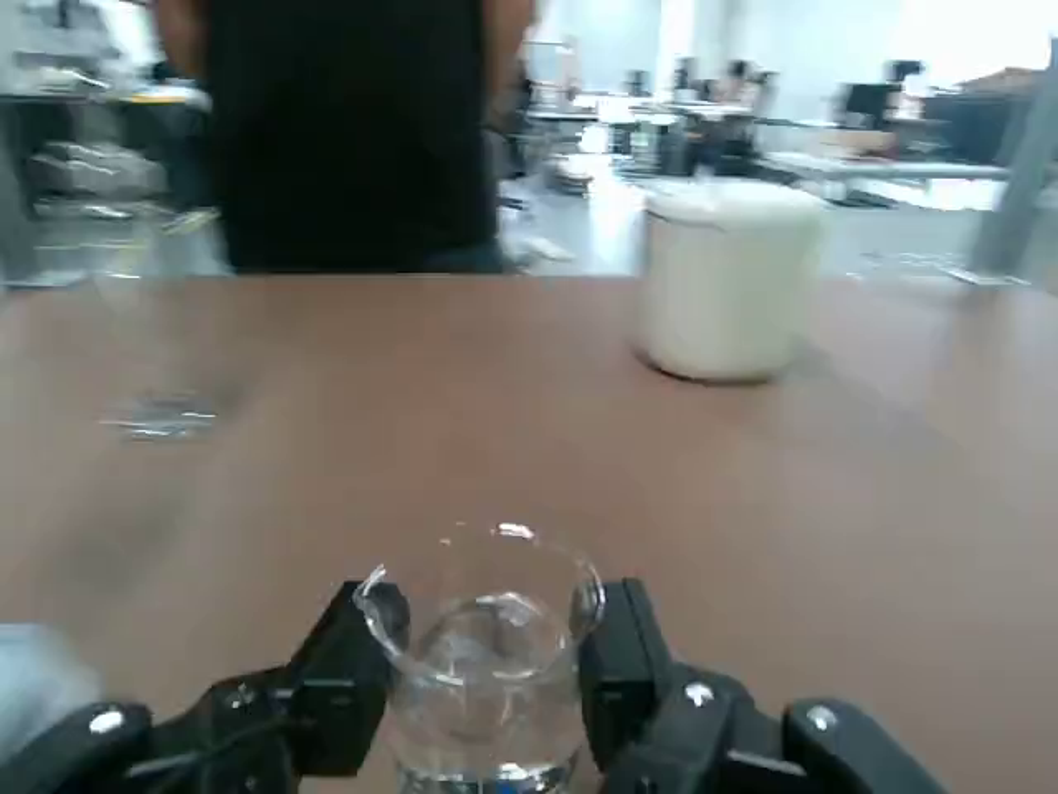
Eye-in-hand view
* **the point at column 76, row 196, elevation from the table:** 14.9cm
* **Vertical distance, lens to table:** 20.8cm
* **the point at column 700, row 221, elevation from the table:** 12.4cm
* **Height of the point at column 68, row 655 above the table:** 0.0cm
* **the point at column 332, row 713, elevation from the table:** 10.9cm
